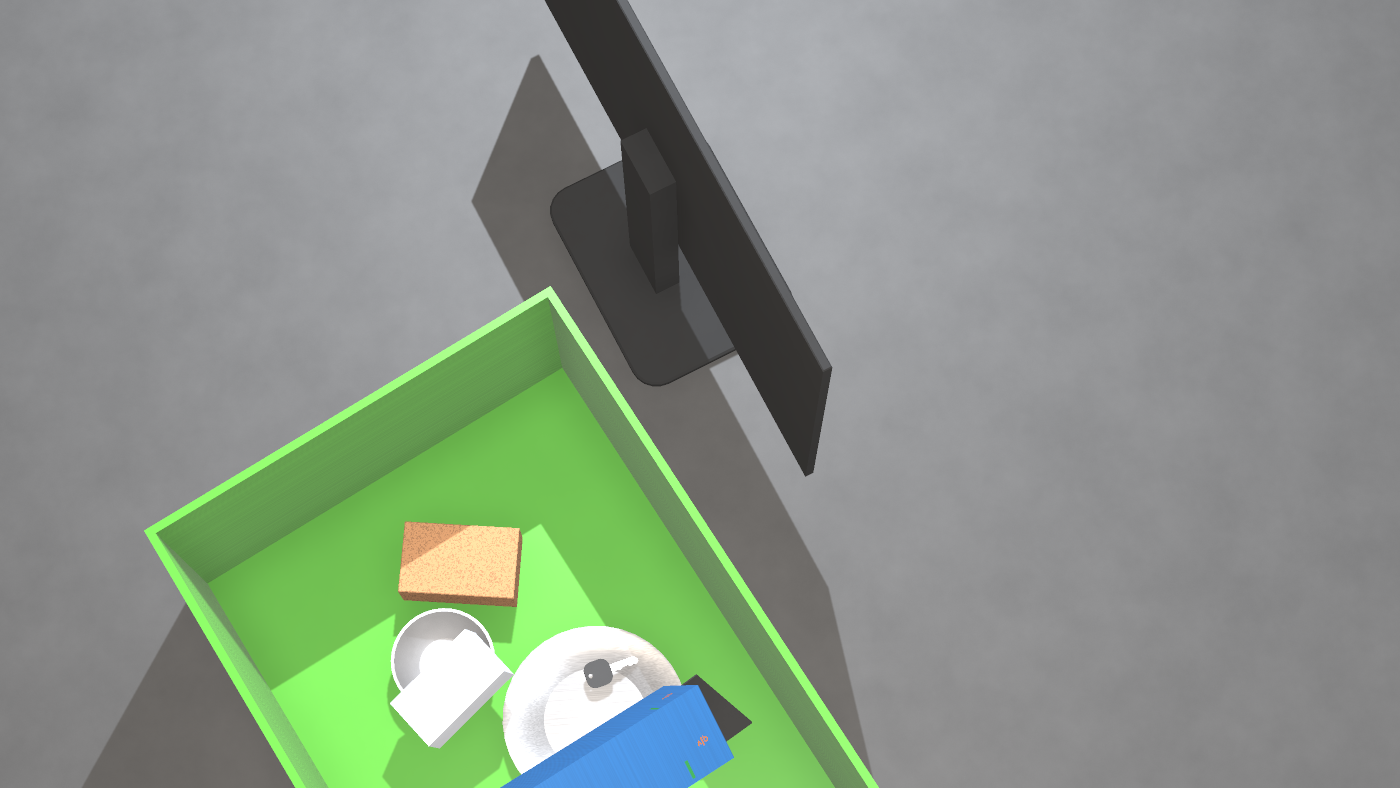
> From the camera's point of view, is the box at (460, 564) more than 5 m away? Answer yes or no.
no
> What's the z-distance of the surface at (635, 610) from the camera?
2.21 m
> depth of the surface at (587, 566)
2.22 m
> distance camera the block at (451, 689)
2.11 m
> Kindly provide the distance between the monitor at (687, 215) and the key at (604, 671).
0.43 m
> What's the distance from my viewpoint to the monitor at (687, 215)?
2.06 m
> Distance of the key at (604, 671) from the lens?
2.17 m
